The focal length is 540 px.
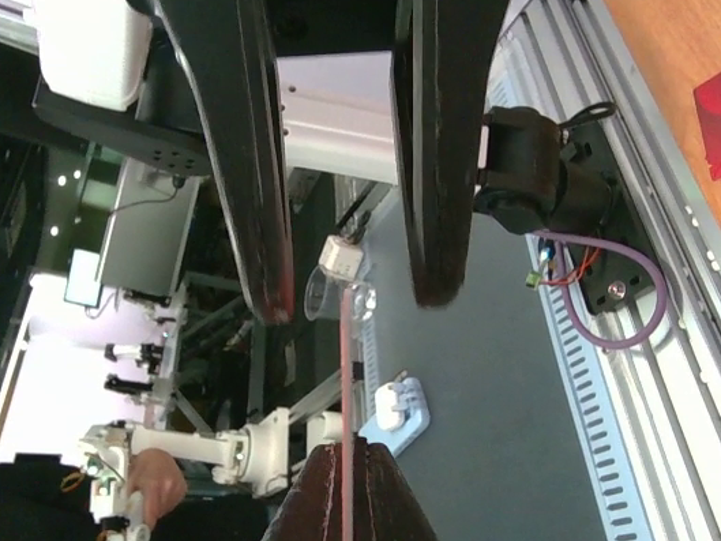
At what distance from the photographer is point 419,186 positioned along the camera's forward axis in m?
0.09

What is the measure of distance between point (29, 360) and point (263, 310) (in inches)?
153.13

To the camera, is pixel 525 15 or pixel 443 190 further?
pixel 525 15

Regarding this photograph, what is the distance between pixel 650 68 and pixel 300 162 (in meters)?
0.33

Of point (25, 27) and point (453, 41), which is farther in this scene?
point (25, 27)

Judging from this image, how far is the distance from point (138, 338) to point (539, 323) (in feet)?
11.43

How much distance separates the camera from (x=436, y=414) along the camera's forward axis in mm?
655

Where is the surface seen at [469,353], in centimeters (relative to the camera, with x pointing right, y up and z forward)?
(12.7, -9.7, 62.6)

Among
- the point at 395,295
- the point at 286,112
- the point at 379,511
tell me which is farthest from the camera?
the point at 395,295

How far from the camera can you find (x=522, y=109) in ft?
1.40

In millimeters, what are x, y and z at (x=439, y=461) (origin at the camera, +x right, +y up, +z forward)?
(93, -226, 632)

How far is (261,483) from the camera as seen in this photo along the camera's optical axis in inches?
38.31

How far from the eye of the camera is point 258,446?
97.8 centimetres

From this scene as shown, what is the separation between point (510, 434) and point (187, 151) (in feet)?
1.32

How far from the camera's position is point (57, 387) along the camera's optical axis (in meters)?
3.29

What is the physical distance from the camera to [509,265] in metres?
0.60

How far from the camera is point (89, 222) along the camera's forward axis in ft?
12.36

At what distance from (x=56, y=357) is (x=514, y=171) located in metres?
3.66

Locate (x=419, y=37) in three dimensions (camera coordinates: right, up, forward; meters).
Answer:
(0.009, 0.036, 0.083)

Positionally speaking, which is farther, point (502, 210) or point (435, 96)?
point (502, 210)

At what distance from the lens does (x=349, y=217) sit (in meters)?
1.04

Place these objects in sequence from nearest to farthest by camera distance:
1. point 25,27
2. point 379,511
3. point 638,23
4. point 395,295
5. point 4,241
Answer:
point 379,511 < point 638,23 < point 25,27 < point 395,295 < point 4,241

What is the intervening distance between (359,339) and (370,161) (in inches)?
20.37
